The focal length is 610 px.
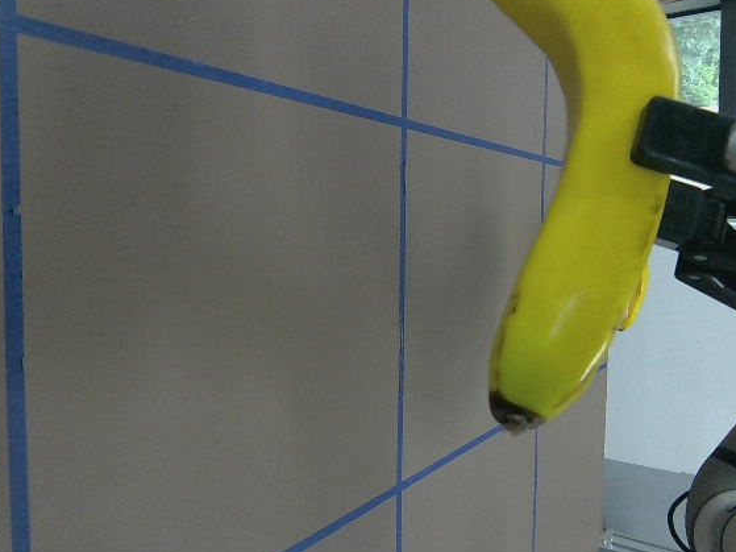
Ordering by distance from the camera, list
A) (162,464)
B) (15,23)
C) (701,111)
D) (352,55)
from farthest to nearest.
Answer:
(352,55)
(162,464)
(15,23)
(701,111)

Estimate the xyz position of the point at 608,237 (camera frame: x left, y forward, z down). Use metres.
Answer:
(-0.079, 0.200, -0.012)

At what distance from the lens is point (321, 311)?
55.6cm

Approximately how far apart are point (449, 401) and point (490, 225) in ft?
0.788

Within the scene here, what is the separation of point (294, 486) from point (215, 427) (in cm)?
11.4

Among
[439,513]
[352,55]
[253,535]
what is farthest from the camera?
[439,513]

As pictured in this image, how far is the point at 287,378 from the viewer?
0.524 meters

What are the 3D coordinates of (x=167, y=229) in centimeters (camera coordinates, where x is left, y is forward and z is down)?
(13.8, 42.2, -3.2)

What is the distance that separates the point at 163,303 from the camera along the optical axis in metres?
0.422

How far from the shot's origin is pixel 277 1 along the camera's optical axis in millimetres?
492

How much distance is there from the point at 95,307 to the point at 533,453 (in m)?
0.801

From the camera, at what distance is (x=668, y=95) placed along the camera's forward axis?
0.654 feet

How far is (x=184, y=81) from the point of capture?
0.426m

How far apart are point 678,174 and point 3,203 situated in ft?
1.089

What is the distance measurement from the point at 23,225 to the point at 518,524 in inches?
33.84

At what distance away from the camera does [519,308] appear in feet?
0.680

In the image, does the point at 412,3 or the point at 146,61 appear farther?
the point at 412,3

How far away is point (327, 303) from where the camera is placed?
1.838 ft

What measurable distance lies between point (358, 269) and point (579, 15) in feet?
1.306

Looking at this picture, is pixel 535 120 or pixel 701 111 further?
pixel 535 120

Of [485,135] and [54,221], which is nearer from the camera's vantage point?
[54,221]

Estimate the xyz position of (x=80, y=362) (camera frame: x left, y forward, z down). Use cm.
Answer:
(17.7, 37.7, 5.4)

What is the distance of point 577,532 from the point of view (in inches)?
47.54
